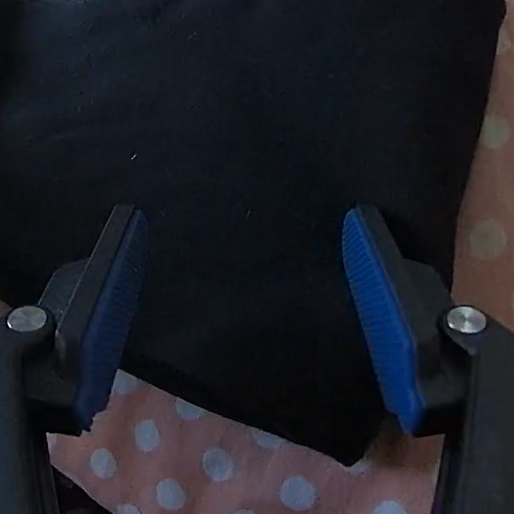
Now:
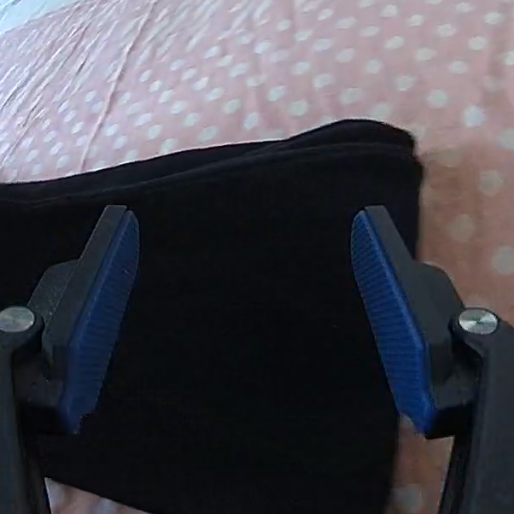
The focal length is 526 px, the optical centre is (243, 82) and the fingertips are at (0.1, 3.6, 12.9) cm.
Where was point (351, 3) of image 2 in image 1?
out of view
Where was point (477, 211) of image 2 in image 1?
out of view
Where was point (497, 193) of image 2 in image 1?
out of view
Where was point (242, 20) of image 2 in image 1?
out of view
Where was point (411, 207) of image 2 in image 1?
[485, 44]
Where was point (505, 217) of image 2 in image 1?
out of view
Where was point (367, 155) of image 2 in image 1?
out of view
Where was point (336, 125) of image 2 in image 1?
out of view
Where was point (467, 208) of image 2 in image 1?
out of view
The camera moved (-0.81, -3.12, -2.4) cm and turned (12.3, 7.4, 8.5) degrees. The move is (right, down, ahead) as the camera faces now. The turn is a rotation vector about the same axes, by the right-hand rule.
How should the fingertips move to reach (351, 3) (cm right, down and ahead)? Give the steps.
In image 1: out of view, so can't triangulate
Depth by eye ≈ 29.5 cm
Right of the camera ≈ 6.2 cm
Down from the camera ≈ -4.5 cm
Offset = (right, down, depth) - fingertips = (6.2, -4.5, 29.5) - (0.1, 3.6, 12.9) = (6.1, -8.1, 16.6) cm
Between the fingers? no
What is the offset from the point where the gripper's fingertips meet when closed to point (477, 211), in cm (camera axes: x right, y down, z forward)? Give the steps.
In image 1: out of view, so can't triangulate
Depth by eye ≈ 16.7 cm
Right of the camera ≈ 8.2 cm
Down from the camera ≈ 4.5 cm
Offset = (right, down, depth) - fingertips = (8.2, 4.5, 16.7) - (0.1, 3.6, 12.9) = (8.1, 0.9, 3.8) cm
Between the fingers? no
